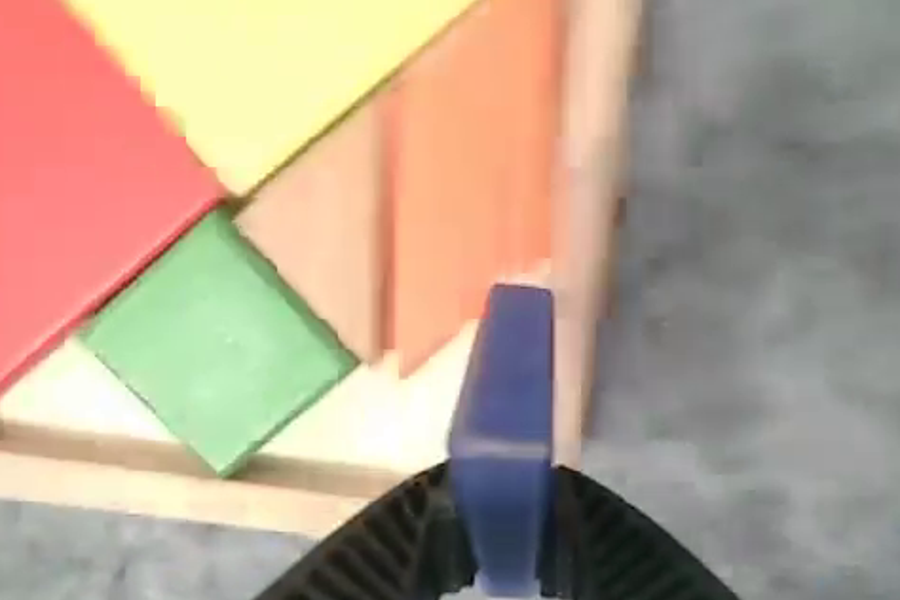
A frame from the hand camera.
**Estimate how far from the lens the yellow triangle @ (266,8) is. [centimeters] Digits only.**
13.7

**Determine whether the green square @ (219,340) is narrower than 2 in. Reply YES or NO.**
YES

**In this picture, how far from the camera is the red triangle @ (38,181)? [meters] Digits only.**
0.144

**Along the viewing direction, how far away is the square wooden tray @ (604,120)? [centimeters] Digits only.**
14.2

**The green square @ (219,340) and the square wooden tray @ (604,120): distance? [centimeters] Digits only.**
7.7

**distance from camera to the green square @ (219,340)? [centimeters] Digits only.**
15.1

